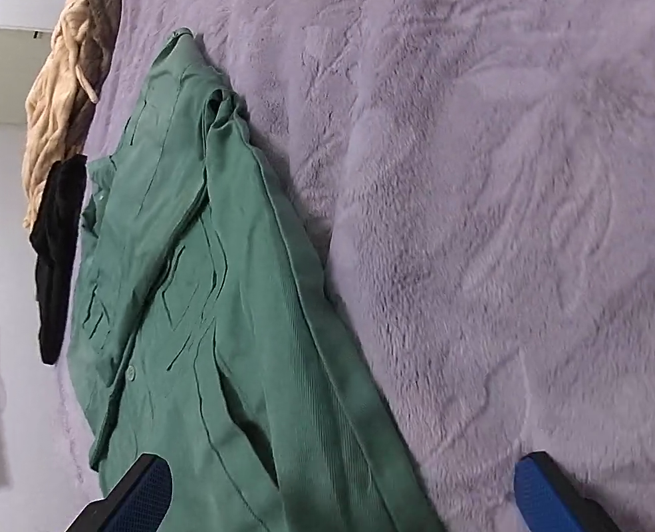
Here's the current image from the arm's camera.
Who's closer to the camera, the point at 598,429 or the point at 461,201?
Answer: the point at 598,429
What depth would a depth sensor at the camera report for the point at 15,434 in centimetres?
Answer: 124.5 cm
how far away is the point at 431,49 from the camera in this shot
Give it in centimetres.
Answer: 13.8 cm
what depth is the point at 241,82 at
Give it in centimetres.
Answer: 25.3 cm
